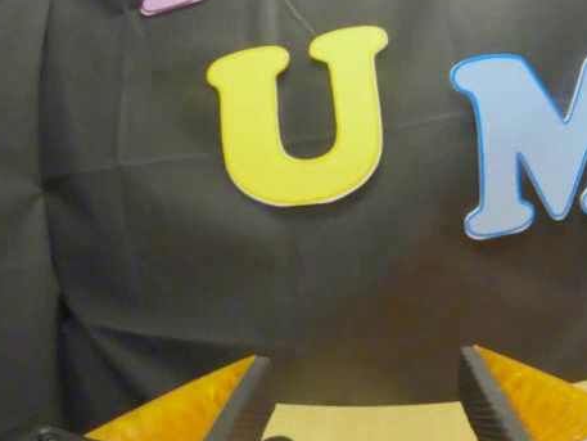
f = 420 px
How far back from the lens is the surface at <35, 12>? roughly 99.6 cm
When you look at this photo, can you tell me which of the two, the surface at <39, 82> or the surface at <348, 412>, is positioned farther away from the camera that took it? the surface at <39, 82>
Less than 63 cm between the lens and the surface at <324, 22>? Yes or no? no
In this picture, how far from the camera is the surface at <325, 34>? roughly 79.1 cm
